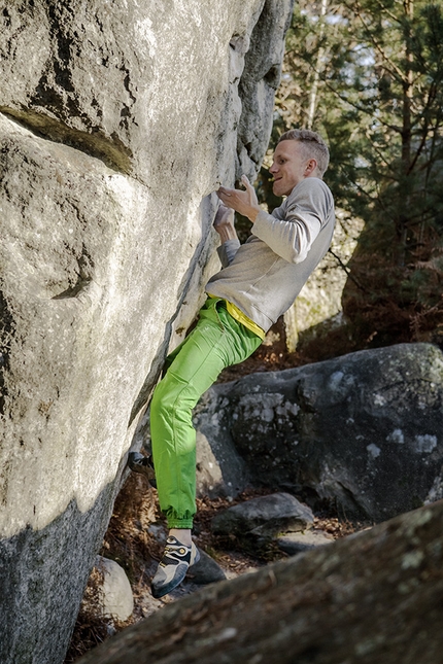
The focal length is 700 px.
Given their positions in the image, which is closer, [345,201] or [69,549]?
[69,549]

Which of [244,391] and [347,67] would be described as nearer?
[244,391]

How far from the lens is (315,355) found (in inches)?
422

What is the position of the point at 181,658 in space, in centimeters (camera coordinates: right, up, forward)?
(-9, -72, 153)

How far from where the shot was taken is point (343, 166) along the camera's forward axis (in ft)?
33.4

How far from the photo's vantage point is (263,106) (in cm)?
606

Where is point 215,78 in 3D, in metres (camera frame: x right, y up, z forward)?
(-0.03, 1.56, 4.29)

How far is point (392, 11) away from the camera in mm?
10344

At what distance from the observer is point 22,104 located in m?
3.25

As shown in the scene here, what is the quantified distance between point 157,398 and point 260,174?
24.6 ft

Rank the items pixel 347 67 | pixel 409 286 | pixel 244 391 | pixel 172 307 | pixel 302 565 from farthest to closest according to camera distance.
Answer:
pixel 347 67, pixel 409 286, pixel 244 391, pixel 172 307, pixel 302 565

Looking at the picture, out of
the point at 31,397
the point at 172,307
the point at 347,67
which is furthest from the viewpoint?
the point at 347,67

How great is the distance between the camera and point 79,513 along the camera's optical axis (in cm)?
366

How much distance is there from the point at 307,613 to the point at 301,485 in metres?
5.92

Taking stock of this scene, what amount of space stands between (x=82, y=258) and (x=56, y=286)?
0.62 ft

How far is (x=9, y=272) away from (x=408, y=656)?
236cm

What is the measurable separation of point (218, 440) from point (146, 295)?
3905 mm

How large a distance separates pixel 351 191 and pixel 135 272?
7.06 m

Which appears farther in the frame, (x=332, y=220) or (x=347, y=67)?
(x=347, y=67)

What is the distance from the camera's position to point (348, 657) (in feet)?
4.56

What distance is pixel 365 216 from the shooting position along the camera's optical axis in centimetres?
1002

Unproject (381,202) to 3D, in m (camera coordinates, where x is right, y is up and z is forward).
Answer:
(2.33, 1.89, 10.13)

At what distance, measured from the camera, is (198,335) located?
440 cm
